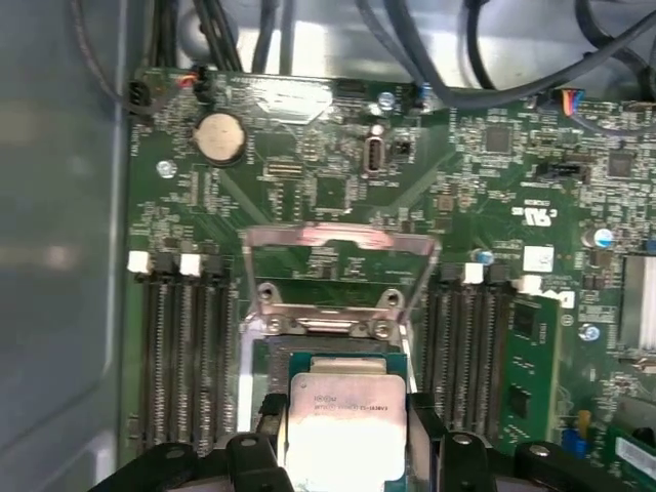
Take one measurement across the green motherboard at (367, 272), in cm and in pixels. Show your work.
True span ≈ 21.6 cm
Edge pixels: (132, 266), (624, 280)
Apparent span = √((624 − 132)² + (280 − 266)²) = 492 px
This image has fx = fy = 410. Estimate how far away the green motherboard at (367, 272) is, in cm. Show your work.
Depth = focal length × true span / apparent span = 410 × 21.6 / 492 = 18.0 cm
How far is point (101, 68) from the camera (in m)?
0.155
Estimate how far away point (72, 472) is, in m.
0.150
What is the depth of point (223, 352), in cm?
17.9
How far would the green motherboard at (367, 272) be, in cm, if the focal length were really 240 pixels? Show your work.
Depth = focal length × true span / apparent span = 240 × 21.6 / 492 = 10.5 cm
